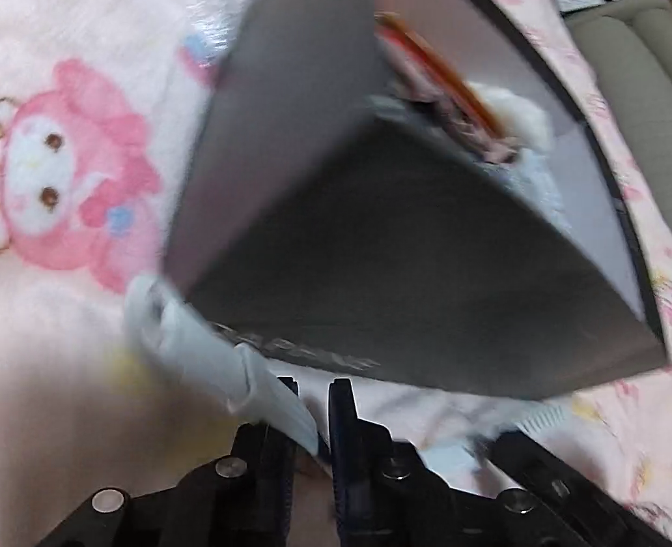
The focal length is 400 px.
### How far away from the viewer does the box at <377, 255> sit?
About 3.1 inches

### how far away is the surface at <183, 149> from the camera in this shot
About 5.7 inches

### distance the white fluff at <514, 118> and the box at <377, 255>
About 10.6 inches

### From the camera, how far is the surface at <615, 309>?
About 4.4 inches

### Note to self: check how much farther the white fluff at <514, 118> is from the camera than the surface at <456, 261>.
About 7.7 inches

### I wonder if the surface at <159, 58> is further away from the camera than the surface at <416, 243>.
Yes

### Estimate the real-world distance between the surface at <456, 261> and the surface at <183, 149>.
About 4.6 inches

